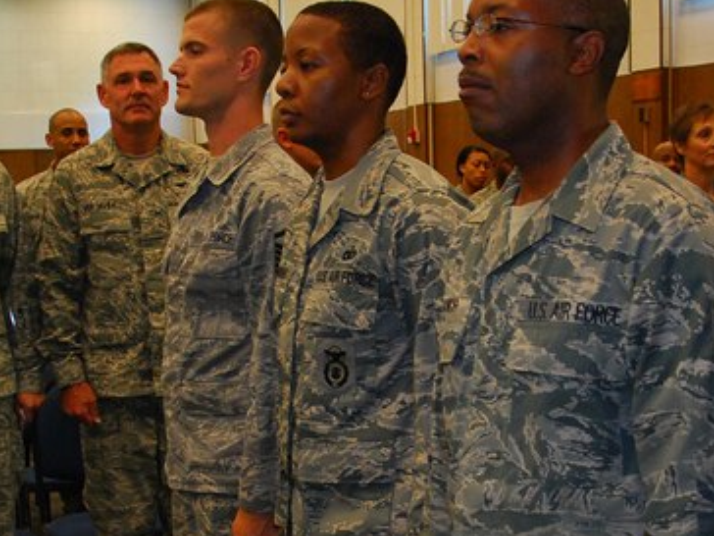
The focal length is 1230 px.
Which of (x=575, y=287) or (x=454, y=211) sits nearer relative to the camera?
(x=575, y=287)

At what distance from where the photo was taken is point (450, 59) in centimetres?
1351

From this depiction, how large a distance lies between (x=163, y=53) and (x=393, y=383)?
734 inches

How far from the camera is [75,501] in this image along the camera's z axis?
5202 mm

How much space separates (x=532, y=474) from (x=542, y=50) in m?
0.58

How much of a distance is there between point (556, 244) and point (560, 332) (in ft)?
0.42

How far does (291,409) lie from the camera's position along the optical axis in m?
2.28

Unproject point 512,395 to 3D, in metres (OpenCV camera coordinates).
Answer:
(0.21, 0.17, 1.66)

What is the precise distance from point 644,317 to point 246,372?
52.4 inches

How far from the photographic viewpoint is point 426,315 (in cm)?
213

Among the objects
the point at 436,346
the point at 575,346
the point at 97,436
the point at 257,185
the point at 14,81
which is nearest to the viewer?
the point at 575,346

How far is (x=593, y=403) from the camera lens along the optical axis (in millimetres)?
1603

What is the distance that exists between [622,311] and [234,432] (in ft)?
4.28

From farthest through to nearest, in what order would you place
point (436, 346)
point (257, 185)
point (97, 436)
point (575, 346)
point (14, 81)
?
point (14, 81) > point (97, 436) > point (257, 185) > point (436, 346) > point (575, 346)

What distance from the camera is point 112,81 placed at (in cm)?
386

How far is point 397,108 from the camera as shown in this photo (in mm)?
14947

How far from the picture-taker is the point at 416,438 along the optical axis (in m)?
1.97

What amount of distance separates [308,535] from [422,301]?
48 centimetres

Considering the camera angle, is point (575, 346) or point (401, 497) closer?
point (575, 346)

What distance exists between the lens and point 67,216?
3865 millimetres

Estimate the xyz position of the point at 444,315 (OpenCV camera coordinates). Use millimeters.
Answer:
(135, 73, 1893)

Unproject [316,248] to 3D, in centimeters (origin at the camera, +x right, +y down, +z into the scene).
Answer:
(-7, -3, 231)

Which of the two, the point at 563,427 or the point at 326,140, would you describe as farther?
the point at 326,140
